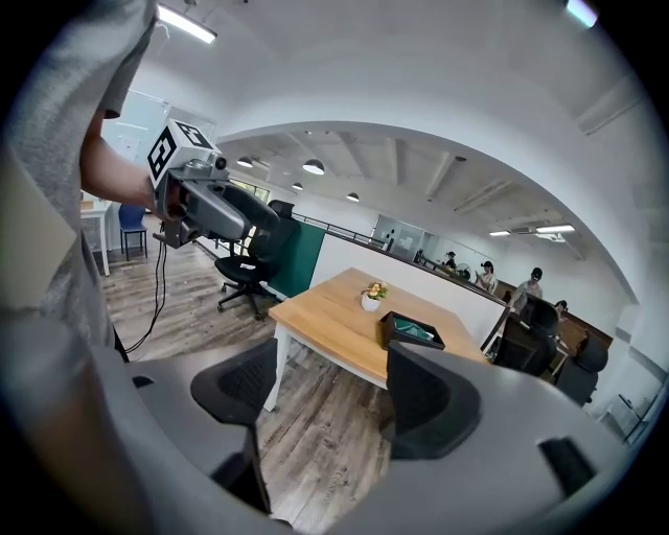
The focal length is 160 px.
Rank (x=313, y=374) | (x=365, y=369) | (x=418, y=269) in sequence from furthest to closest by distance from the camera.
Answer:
(x=418, y=269) → (x=313, y=374) → (x=365, y=369)

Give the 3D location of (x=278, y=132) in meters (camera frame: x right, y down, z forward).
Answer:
(-0.857, -1.951, 1.858)

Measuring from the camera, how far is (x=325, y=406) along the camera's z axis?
857mm

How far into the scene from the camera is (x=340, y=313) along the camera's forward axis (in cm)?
64.4

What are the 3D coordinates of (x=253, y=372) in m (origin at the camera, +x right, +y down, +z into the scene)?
(-0.038, 0.050, 0.060)

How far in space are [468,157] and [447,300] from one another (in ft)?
4.618

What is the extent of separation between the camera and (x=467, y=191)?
3.997m

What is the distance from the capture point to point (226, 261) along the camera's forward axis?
1.401 m

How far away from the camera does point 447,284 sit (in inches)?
45.88

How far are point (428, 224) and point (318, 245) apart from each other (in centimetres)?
588.4

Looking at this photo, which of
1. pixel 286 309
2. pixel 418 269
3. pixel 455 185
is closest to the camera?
pixel 286 309

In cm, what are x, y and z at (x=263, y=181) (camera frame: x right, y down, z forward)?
(-301.4, -344.0, 579.3)

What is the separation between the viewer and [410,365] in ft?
0.205

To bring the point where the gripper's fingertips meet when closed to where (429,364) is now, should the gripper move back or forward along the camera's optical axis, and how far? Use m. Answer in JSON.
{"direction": "back", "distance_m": 0.051}

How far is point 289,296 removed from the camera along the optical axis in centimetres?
182.9

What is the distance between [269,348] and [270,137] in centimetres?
633.0

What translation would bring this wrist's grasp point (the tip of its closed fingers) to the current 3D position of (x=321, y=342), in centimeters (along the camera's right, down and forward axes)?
(-3.9, 18.5, 34.5)

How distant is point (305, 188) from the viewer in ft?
23.041

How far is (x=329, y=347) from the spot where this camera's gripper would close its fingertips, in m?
0.390

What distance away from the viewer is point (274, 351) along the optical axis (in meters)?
0.083

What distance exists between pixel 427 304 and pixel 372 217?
19.304 ft

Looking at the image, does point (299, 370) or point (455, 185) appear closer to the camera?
point (299, 370)

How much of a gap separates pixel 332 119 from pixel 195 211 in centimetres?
197.5

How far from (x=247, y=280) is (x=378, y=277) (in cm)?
118.6

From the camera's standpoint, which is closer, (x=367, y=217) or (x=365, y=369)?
(x=365, y=369)

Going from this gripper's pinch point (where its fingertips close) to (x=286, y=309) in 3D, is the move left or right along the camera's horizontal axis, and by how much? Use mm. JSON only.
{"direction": "left", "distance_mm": 173}

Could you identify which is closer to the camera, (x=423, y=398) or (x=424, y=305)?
(x=423, y=398)
